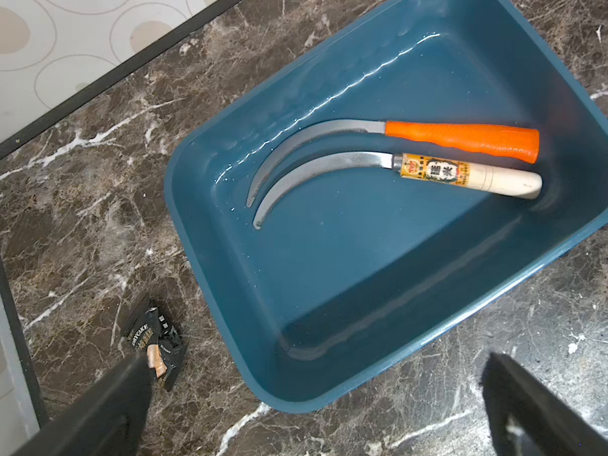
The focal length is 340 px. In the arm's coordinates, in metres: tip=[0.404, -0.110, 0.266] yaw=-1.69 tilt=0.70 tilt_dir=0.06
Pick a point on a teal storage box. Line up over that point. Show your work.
Teal storage box: at (361, 282)
Spot straight below the gripper: (355, 291)
Error right in the picture ≈ 0.006 m
Error up in the picture ≈ 0.009 m
Picture right, in the arm's axes = (cos(yaw), sin(yaw)) = (cos(-1.69), sin(-1.69)) = (-0.119, -0.993)
Picture up, in the arm's axes = (-sin(yaw), cos(yaw)) = (0.993, -0.119)
Move = error right * picture right + error up * picture up = 0.006 * (-0.119, -0.993) + 0.009 * (0.993, -0.119) = (0.008, -0.007) m
Goal = tip + move = (0.404, -0.110) + (0.008, -0.007) = (0.412, -0.117) m
Length of the move = sqrt(0.008^2 + (-0.007)^2) = 0.011 m
Lined up to begin with (within 0.02 m)? 0.011 < 0.02, so yes
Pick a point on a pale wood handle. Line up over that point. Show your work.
Pale wood handle: at (466, 176)
Spot straight below the gripper: (355, 291)
Error right in the picture ≈ 0.108 m
Error up in the picture ≈ 0.101 m
Picture right, in the arm's axes = (cos(yaw), sin(yaw)) = (cos(-1.69), sin(-1.69)) = (-0.119, -0.993)
Picture up, in the arm's axes = (-sin(yaw), cos(yaw)) = (0.993, -0.119)
Move = error right * picture right + error up * picture up = 0.108 * (-0.119, -0.993) + 0.101 * (0.993, -0.119) = (0.087, -0.119) m
Goal = tip + move = (0.404, -0.110) + (0.087, -0.119) = (0.491, -0.229) m
Length of the move = sqrt(0.087^2 + (-0.119)^2) = 0.147 m
Lined up to begin with (within 0.02 m)? 0.147 >= 0.02, so no
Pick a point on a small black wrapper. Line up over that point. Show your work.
Small black wrapper: at (154, 345)
Spot straight below the gripper: (355, 291)
Error right in the picture ≈ -0.200 m
Error up in the picture ≈ -0.049 m
Picture right, in the arm's axes = (cos(yaw), sin(yaw)) = (cos(-1.69), sin(-1.69)) = (-0.119, -0.993)
Picture up, in the arm's axes = (-sin(yaw), cos(yaw)) = (0.993, -0.119)
Move = error right * picture right + error up * picture up = -0.200 * (-0.119, -0.993) + (-0.049) * (0.993, -0.119) = (-0.025, 0.204) m
Goal = tip + move = (0.404, -0.110) + (-0.025, 0.204) = (0.379, 0.094) m
Length of the move = sqrt((-0.025)^2 + 0.204^2) = 0.206 m
Lined up to begin with (within 0.02 m)? 0.206 >= 0.02, so no
